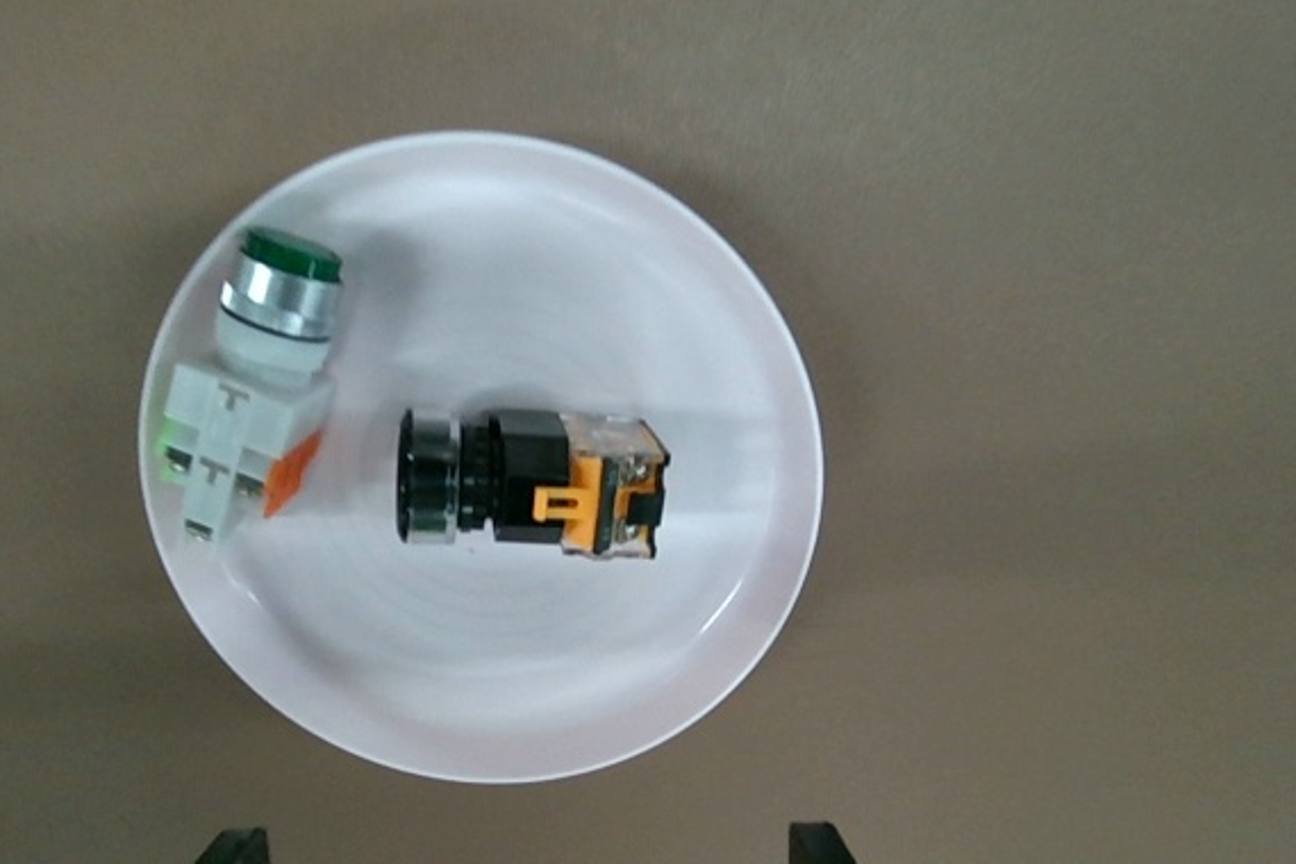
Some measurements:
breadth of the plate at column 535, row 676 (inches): 7.2
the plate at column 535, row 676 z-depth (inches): 10.9
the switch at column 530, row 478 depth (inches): 8.4
